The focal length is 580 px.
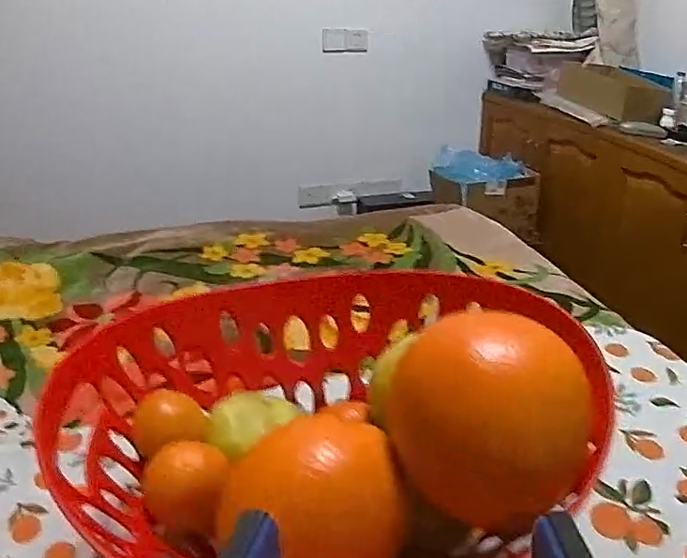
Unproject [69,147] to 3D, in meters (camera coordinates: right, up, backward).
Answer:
(-0.987, 0.501, -1.882)

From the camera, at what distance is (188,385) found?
0.312 meters

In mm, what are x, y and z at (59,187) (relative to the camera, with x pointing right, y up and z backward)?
(-1043, 369, -1925)

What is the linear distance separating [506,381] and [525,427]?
0.017 meters

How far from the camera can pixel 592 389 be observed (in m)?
0.229

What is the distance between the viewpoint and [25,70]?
1.710 meters

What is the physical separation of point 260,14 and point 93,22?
0.590 meters

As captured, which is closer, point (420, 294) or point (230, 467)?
point (230, 467)

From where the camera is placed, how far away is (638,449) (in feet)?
1.067

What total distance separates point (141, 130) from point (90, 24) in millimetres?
449

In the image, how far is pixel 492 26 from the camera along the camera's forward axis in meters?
2.171

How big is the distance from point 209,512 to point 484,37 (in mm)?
2322

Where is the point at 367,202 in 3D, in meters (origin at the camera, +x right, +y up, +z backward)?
(0.093, 0.308, -2.292)

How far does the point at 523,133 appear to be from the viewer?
2.040 metres

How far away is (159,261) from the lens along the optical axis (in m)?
1.253

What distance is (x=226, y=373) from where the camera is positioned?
32.9cm

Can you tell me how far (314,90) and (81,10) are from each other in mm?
922

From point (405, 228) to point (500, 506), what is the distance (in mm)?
1272

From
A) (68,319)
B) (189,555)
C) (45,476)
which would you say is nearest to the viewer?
(45,476)

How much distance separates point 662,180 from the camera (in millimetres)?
1427

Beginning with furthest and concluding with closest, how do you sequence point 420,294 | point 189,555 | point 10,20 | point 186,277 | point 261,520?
1. point 10,20
2. point 186,277
3. point 420,294
4. point 189,555
5. point 261,520

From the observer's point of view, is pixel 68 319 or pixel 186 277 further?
pixel 186 277

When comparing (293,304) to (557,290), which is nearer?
(293,304)
